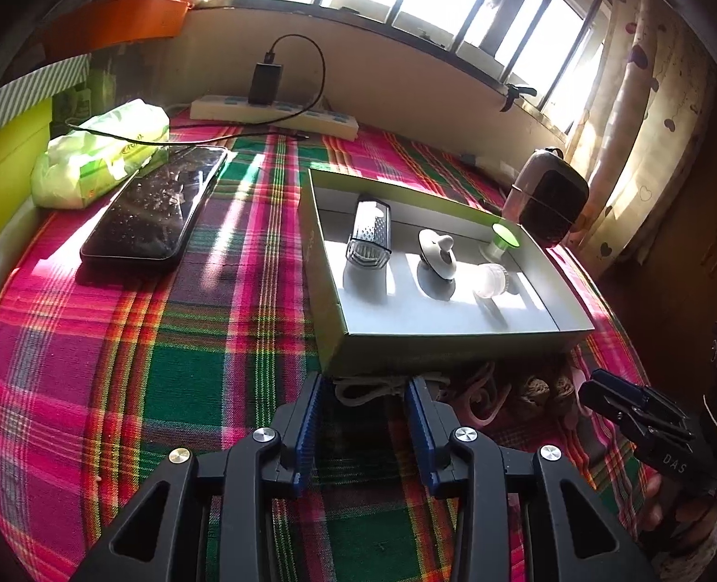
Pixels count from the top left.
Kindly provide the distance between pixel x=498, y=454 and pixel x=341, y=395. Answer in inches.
3 inches
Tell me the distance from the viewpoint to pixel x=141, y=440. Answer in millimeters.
81 millimeters
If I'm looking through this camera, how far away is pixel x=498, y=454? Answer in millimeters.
64 millimeters
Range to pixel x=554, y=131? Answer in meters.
0.54 meters
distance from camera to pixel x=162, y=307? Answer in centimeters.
12 centimeters
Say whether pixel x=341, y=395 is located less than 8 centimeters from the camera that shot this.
nope
